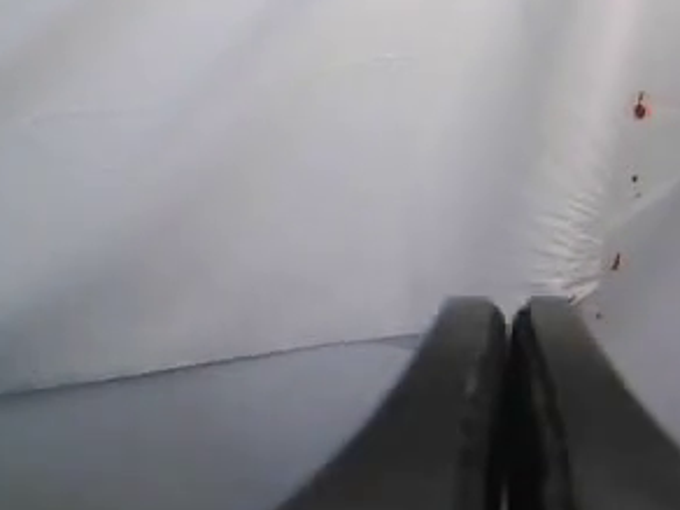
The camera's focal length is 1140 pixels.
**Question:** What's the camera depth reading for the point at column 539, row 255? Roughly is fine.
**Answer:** 98 cm

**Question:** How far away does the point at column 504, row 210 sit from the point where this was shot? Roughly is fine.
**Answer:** 97 cm

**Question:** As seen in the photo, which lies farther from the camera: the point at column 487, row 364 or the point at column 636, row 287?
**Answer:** The point at column 636, row 287

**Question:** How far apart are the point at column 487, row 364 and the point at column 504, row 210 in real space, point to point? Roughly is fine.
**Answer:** 88 cm

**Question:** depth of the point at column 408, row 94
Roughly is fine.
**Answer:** 96 cm

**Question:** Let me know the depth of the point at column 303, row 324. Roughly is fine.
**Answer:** 102 cm

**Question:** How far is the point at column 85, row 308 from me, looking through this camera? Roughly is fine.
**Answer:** 104 cm

